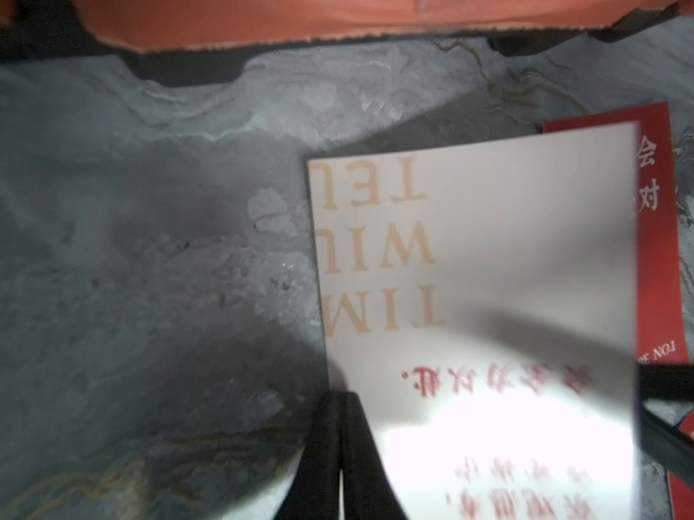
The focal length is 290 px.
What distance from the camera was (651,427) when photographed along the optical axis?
9.3 centimetres

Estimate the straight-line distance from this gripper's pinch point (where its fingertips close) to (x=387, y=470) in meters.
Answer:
0.02

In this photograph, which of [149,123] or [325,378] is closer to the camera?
[149,123]

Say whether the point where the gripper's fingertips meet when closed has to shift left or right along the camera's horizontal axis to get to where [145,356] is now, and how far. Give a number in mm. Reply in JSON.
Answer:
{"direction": "left", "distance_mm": 53}

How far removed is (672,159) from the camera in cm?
15.5

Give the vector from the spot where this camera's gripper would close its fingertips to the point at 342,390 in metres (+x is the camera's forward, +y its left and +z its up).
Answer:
(-0.001, 0.001, 0.007)

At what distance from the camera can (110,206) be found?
0.239 ft

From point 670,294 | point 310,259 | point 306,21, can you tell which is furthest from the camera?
point 670,294

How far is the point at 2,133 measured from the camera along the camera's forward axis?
0.07 m

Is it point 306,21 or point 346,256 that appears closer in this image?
point 306,21

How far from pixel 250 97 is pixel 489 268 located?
87mm

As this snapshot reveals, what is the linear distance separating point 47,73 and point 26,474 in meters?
0.09

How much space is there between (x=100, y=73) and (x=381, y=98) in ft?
0.26

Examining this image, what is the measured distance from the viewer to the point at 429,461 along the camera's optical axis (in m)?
0.10

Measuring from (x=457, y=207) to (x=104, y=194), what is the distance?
0.10 meters

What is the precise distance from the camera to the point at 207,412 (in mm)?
85

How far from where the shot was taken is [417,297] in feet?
0.31

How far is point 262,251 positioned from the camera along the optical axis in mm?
87

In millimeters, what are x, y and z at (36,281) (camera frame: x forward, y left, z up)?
(69, 75, -5)

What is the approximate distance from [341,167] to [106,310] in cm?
7.4

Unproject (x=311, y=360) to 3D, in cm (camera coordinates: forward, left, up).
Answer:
(9.5, 1.2, -3.0)

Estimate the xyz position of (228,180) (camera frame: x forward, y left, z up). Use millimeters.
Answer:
(82, 34, 21)

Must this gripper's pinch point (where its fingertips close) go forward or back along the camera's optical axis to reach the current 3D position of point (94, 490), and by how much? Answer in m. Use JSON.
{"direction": "back", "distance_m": 0.021}

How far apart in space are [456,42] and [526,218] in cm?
6.7

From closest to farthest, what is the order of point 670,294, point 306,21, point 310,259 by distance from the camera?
point 306,21 → point 310,259 → point 670,294

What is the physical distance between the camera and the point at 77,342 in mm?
73

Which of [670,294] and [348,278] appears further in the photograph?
[670,294]
